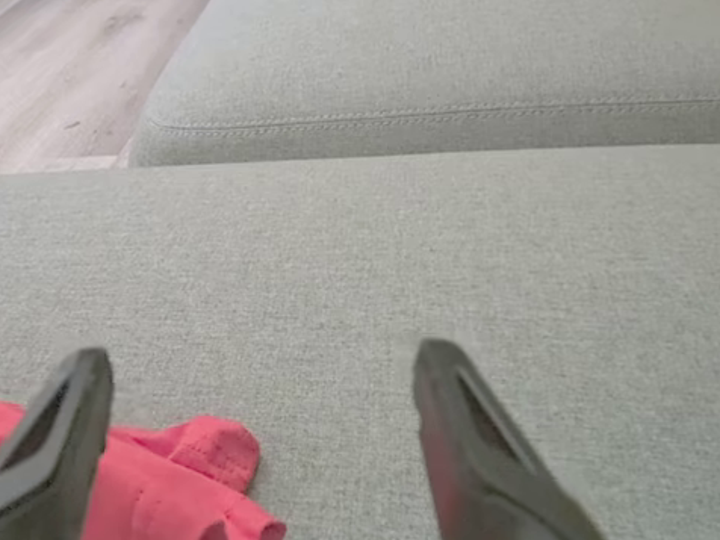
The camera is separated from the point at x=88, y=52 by 1840 mm.
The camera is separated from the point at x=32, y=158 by 1371 mm.
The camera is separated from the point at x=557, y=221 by 367 mm.
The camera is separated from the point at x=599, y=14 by 659 mm.
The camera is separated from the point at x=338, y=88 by 614 mm.
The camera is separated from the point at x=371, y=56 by 635 mm.
